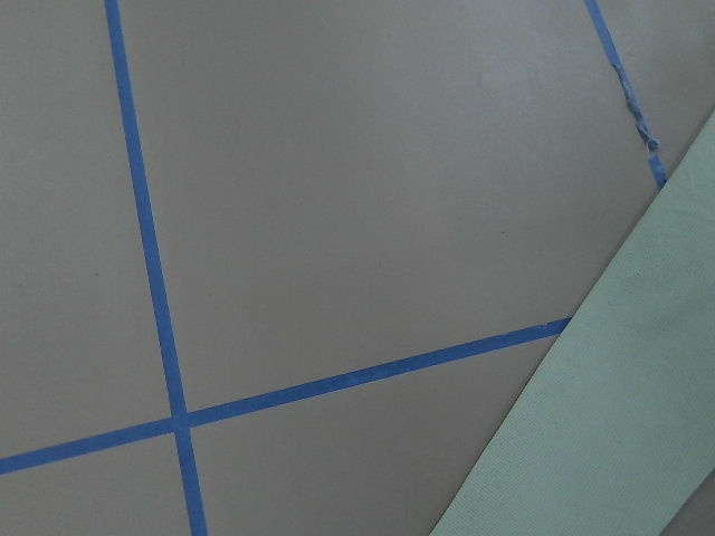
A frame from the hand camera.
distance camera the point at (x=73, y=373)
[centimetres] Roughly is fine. Looks like 35 centimetres.
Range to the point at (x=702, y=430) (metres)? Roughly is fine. 0.38 metres.
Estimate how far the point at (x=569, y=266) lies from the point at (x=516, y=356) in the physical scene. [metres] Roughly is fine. About 0.08 metres apart.
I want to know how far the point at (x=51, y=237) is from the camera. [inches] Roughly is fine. Depth: 15 inches.
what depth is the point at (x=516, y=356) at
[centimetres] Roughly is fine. Depth: 38 centimetres.
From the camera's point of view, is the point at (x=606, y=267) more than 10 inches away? Yes.
